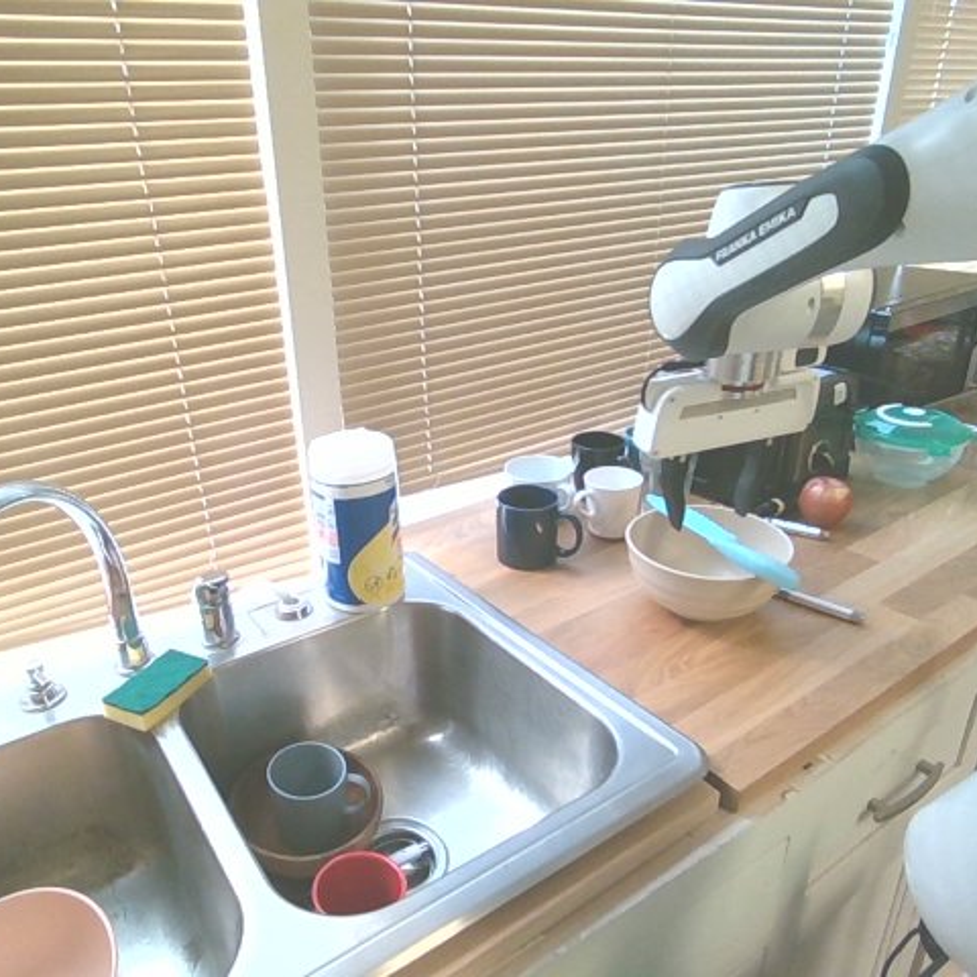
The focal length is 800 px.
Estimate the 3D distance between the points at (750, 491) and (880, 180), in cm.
44.9
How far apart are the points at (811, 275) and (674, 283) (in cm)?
12.3
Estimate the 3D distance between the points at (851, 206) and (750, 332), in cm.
16.0
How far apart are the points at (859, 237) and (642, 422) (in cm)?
32.1
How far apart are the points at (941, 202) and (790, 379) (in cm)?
35.3
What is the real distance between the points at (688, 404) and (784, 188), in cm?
20.6
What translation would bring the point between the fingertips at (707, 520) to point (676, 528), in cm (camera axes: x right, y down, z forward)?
-4.1, 0.8, -2.3
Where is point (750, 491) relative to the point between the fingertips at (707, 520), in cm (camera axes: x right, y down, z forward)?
4.1, -3.1, -1.4
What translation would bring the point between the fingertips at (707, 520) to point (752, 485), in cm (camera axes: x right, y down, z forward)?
4.1, -3.8, -1.7
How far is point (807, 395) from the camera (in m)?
0.822
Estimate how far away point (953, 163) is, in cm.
44.7
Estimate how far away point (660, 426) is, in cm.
78.5
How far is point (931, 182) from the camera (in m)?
0.457
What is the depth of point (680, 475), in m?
0.829
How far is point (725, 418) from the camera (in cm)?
80.5
